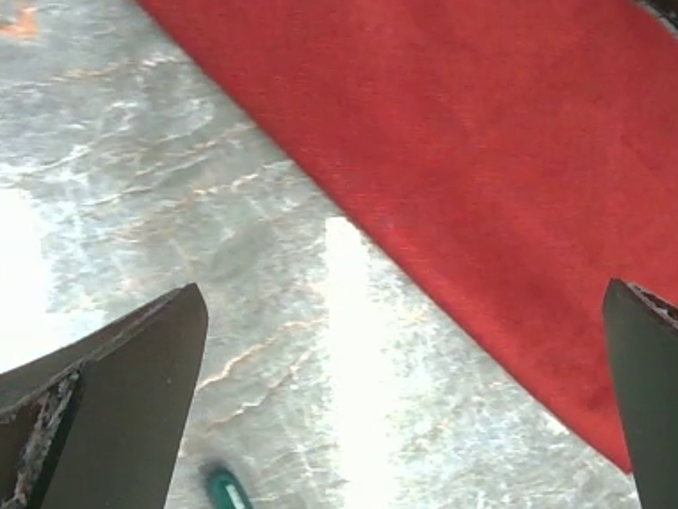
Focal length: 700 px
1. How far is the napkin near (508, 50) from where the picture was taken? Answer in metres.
approx. 0.354 meters
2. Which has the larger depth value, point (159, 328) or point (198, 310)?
point (198, 310)
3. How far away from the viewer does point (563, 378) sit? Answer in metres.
approx. 0.397 meters
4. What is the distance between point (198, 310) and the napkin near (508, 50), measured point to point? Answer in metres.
approx. 0.263 meters
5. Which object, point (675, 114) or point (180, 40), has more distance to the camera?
point (675, 114)
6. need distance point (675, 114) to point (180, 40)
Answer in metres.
approx. 0.281 meters
